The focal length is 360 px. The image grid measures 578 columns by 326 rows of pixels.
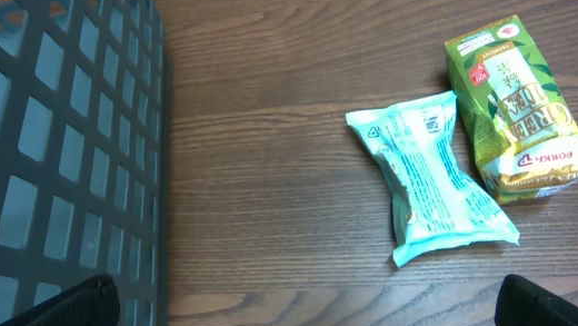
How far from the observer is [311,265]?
0.273 metres

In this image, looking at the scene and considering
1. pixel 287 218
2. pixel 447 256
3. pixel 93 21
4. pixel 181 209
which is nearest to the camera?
pixel 93 21

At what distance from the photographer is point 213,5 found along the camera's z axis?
1.345 ft

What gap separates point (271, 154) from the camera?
0.318 metres

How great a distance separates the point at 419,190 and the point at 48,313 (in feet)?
0.728

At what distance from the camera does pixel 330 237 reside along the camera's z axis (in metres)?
0.279

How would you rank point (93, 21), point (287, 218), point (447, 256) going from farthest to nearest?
point (287, 218) → point (447, 256) → point (93, 21)

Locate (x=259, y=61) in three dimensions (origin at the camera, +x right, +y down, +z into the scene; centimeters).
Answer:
(-2.9, -10.1, 36.4)

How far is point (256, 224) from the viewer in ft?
0.967

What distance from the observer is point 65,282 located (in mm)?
155

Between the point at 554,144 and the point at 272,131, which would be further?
the point at 272,131

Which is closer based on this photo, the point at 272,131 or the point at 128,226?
the point at 128,226

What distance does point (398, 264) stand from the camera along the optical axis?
0.242m

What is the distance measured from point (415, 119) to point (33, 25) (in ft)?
0.781

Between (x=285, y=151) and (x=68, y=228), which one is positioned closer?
(x=68, y=228)

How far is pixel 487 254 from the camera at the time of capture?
252mm

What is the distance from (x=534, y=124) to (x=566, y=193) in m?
0.074

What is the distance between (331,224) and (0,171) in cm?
20.9

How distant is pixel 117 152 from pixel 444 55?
0.284m

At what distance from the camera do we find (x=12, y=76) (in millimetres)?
144

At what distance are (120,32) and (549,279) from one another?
0.339 metres

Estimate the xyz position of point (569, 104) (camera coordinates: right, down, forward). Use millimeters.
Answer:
(230, -48, 286)

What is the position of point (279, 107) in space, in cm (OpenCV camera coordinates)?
(-0.8, -5.2, 33.7)
